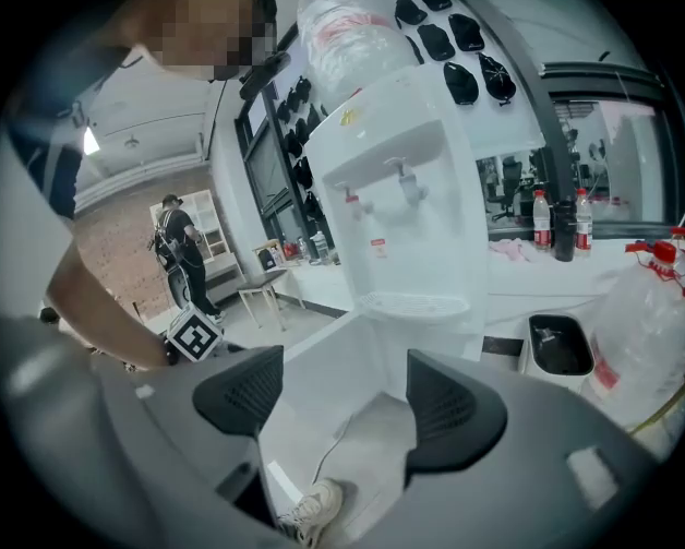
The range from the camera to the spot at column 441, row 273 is 27.4 cm.
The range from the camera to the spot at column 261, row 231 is 206.4 cm.
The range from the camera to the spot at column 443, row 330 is 27.8 cm.
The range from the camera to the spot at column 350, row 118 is 21.9 cm.
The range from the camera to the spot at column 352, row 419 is 49.7 cm.
